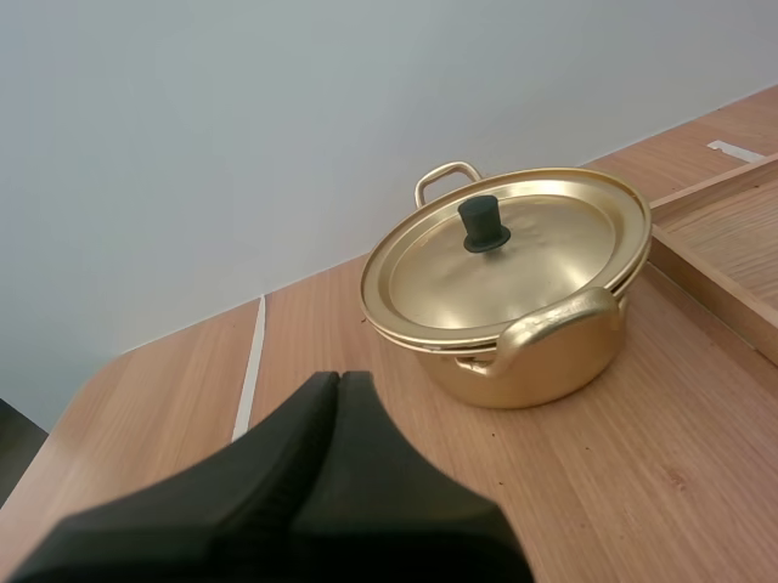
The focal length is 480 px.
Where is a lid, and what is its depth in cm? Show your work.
Position in the image: (452, 276)
Edges: (366, 313), (637, 194)
Apparent size = √((637 − 366)² + (313 − 194)²) = 296 px
True size ≈ 16.8 cm
Depth = focal length × true size ÷ apparent size = 480 × 16.8 ÷ 296 = 27.2 cm
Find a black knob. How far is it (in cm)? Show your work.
Position in the image: (479, 211)
Edges: (480, 196), (489, 249)
Apparent size = √((489 − 480)² + (249 − 196)²) = 54 px
True size ≈ 3.1 cm
Depth = focal length × true size ÷ apparent size = 480 × 3.1 ÷ 54 = 27.6 cm
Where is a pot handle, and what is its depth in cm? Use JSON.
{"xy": [592, 306], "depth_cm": 18.6}
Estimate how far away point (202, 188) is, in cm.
44.9
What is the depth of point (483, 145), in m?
0.463
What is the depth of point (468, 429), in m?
0.274
